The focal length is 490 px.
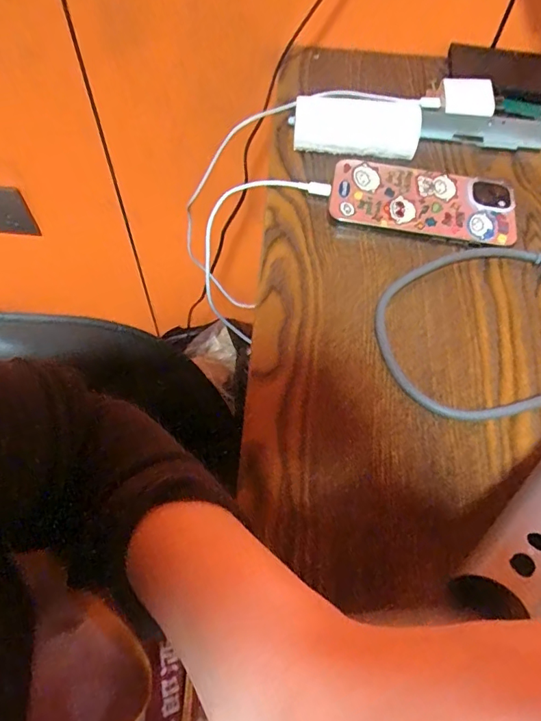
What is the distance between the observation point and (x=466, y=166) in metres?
0.425

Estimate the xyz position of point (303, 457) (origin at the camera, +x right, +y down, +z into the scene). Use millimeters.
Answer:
(20, 57, 291)

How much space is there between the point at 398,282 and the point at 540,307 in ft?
0.339

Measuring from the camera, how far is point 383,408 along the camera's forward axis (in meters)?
0.308

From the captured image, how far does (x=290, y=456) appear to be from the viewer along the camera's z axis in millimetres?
290

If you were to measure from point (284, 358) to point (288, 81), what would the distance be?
0.284 m

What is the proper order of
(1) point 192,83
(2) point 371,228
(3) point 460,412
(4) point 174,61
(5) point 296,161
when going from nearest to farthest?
(3) point 460,412, (2) point 371,228, (5) point 296,161, (4) point 174,61, (1) point 192,83

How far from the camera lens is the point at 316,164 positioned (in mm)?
413

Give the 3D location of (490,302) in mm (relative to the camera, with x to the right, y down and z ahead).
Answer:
(158, -42, 351)

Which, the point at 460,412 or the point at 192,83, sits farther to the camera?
the point at 192,83

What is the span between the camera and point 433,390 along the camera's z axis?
0.316 metres

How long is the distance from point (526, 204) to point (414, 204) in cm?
9.6

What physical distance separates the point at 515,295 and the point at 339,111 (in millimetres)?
199

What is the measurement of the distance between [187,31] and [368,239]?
290 mm

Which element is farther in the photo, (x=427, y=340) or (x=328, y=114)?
(x=328, y=114)

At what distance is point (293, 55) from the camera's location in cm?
44.9

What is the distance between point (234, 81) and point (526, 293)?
45.2cm

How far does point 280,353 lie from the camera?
322 millimetres

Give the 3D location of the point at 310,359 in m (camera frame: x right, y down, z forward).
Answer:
(0.026, -0.001, 0.321)

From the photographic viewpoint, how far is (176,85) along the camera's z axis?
1.793ft

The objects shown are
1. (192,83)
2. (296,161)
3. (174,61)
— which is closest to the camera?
(296,161)

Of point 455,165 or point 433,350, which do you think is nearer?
point 433,350

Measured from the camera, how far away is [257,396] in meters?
0.306
